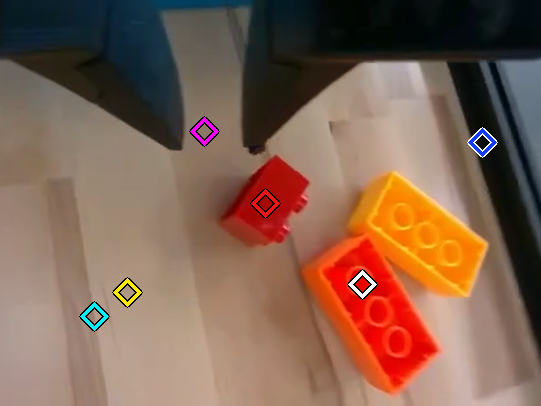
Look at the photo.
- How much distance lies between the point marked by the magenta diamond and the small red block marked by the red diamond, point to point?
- roughly 5.6 cm
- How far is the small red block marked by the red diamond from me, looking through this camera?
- 14.7 cm from the camera.
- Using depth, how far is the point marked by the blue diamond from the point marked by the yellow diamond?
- I'd say 22.0 cm.
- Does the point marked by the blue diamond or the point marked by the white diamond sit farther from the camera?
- Probably the point marked by the blue diamond.
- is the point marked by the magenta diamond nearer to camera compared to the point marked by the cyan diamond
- no
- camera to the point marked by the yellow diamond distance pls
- I'd say 15.2 cm.
